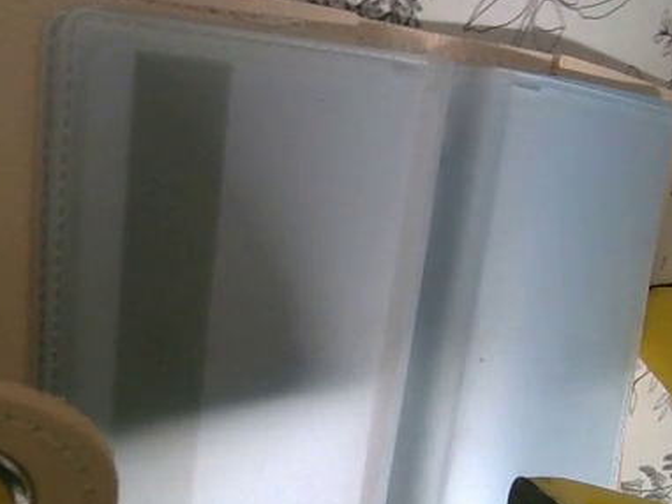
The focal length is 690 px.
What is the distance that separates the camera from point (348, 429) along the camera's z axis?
0.116 meters

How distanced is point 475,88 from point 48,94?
0.224 feet

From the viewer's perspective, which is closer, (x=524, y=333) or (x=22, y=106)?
(x=22, y=106)

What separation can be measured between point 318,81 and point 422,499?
8.0cm

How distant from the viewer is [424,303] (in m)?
0.121

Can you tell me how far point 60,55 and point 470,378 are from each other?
8.8 cm

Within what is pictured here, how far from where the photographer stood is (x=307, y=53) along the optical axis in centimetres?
9.7

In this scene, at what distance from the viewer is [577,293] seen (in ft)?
0.466

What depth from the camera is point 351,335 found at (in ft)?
0.365

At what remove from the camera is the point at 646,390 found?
0.191 meters

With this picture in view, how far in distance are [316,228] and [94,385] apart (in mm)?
39

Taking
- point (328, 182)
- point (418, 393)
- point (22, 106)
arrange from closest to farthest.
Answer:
point (22, 106) < point (328, 182) < point (418, 393)

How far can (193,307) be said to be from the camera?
0.093 meters

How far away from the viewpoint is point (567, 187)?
5.21 inches

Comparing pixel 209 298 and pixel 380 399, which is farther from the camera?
pixel 380 399

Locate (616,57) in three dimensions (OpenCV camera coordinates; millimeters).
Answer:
(57, -40, 149)

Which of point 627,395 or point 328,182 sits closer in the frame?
point 328,182

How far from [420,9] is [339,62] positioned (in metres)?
0.023

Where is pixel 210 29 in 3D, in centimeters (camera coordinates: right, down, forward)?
(-1.6, -2.9, 8.8)

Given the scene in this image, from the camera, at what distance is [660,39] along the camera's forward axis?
0.156 meters

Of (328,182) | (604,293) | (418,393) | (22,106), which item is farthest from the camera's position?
(604,293)

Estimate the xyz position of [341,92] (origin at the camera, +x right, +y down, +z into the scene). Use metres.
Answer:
(0.001, -0.023, 0.101)

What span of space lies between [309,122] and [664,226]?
0.375ft
